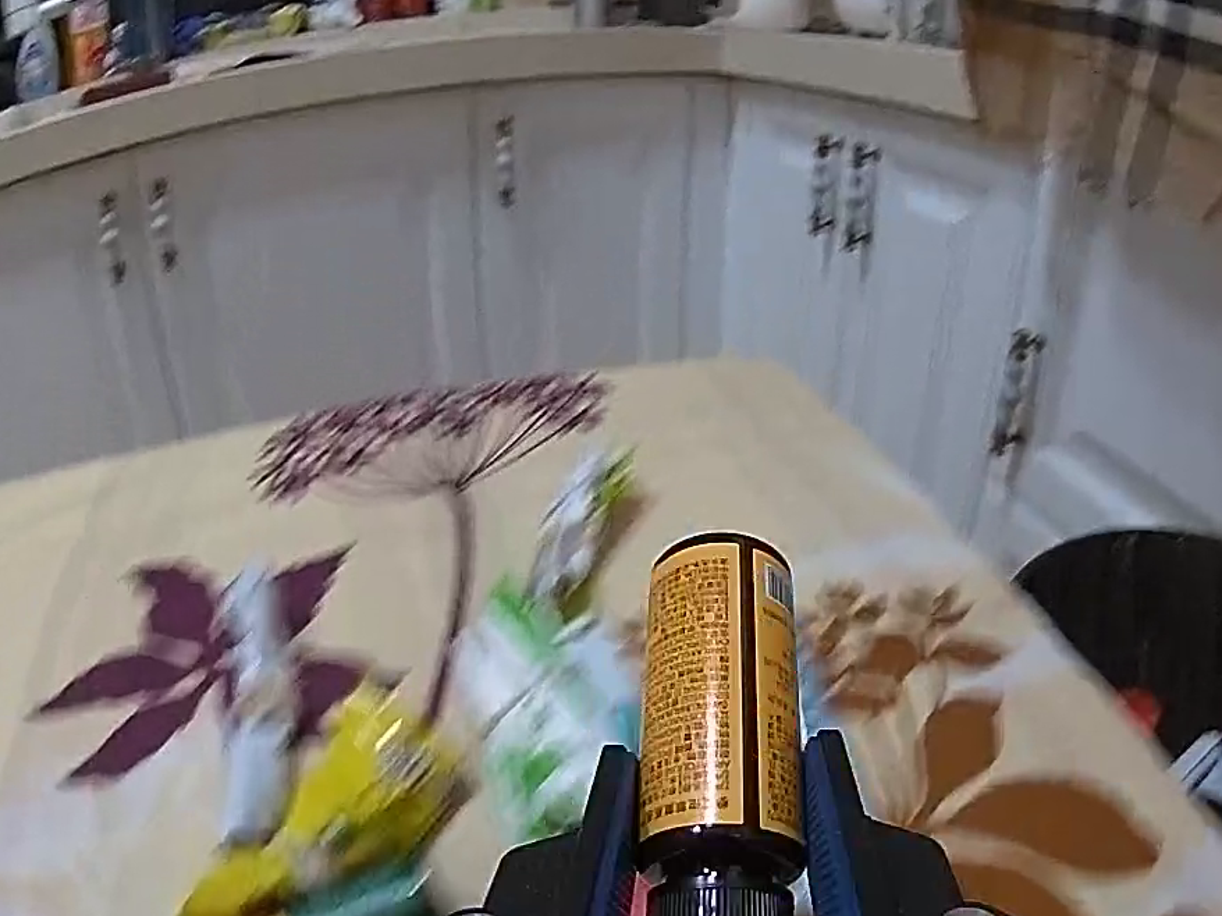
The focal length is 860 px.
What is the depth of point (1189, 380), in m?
0.543
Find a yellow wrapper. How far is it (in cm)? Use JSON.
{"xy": [361, 809], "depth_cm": 18.7}
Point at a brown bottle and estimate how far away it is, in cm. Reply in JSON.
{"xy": [716, 698], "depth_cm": 11.8}
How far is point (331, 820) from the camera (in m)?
0.181
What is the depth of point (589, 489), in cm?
30.2
